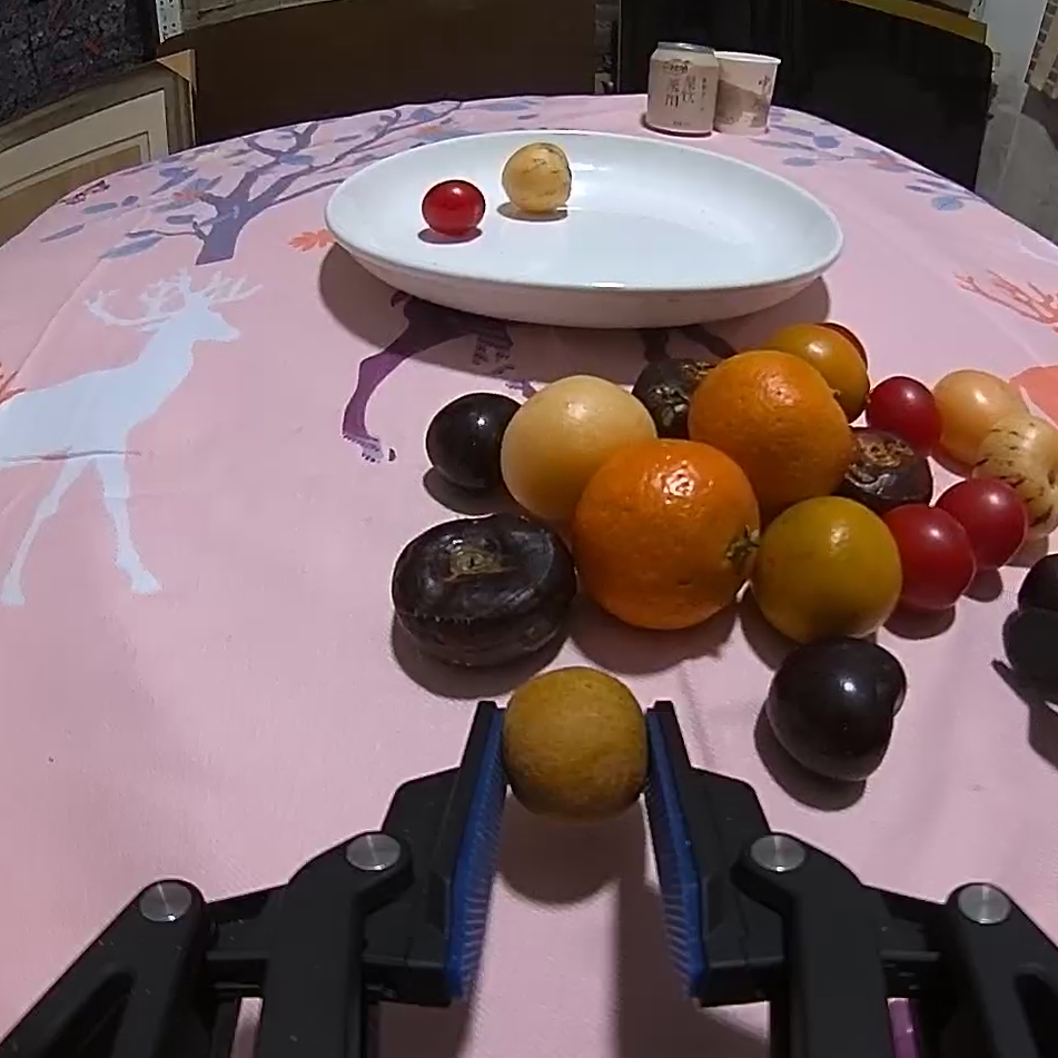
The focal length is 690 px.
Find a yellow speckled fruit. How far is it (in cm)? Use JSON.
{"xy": [572, 729], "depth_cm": 10.7}
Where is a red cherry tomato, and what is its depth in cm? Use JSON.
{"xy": [980, 503], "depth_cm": 17.3}
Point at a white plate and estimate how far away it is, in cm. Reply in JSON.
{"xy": [671, 231], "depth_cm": 33.8}
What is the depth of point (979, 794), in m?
0.137
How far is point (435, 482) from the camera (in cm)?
20.5
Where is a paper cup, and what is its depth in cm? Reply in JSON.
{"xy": [745, 76], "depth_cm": 51.7}
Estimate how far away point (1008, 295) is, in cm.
34.4
